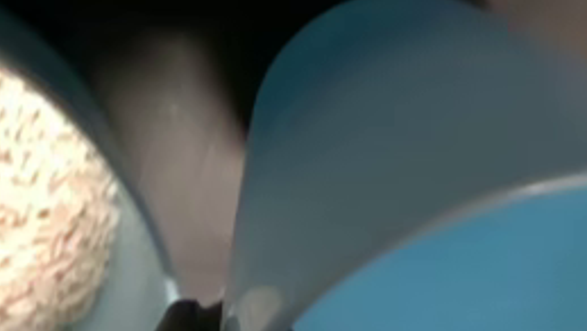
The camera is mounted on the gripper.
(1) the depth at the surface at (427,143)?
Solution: 0.082 meters
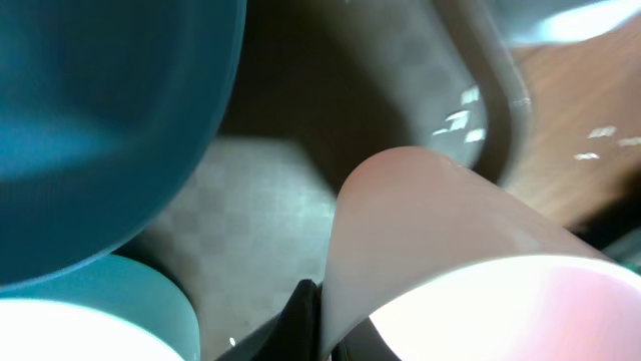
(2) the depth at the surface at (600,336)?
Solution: 0.079 meters
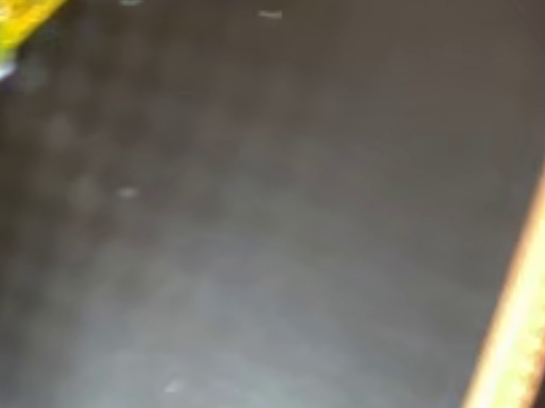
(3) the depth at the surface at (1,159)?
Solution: 0.310 meters
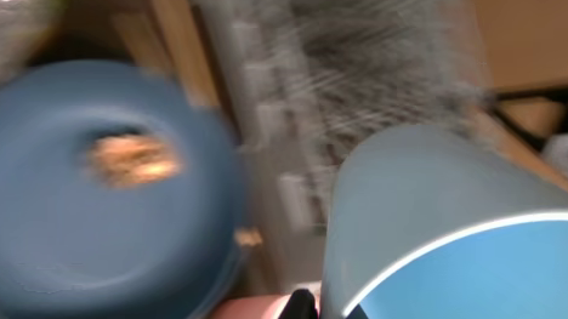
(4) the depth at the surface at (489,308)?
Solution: 0.112 meters
